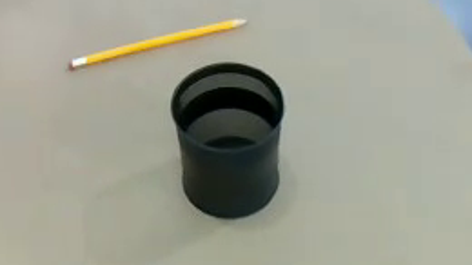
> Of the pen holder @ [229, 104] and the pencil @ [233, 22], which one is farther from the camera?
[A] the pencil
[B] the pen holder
A
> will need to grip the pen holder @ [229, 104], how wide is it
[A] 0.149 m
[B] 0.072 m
B
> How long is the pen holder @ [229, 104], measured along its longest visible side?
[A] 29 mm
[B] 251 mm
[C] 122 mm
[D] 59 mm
C
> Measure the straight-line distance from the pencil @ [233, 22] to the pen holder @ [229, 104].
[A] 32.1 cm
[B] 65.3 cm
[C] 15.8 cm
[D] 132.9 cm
C
